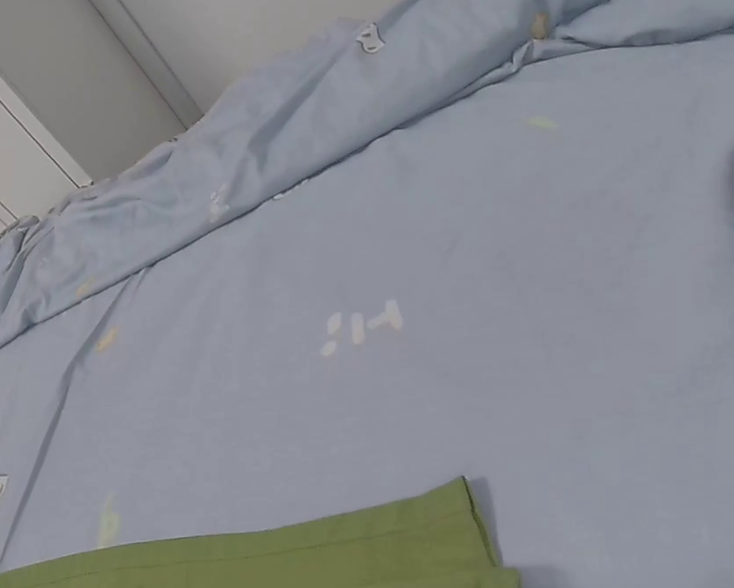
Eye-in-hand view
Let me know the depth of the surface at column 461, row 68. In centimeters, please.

around 44.2 cm

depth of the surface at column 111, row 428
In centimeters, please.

around 31.0 cm

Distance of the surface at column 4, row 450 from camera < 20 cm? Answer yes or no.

no

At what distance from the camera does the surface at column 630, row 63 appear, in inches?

around 14.8 in

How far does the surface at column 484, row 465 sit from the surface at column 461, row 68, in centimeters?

around 40.3 cm

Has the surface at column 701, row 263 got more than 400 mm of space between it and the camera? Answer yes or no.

no

